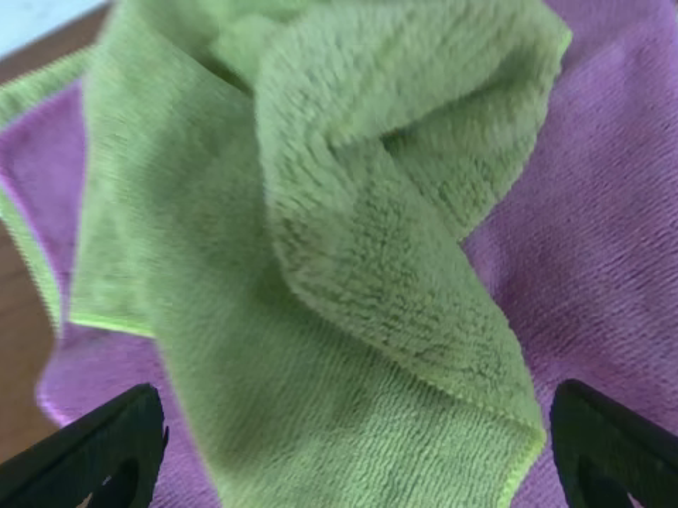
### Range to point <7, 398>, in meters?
0.213 m from the camera.

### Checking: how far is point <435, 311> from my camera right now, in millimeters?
Looks like 110 mm.

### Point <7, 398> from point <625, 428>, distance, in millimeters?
Looks like 247 mm.

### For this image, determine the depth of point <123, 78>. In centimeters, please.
It's about 14.6 cm away.

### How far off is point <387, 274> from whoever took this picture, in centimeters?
About 10.8 cm.

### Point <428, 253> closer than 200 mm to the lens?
yes

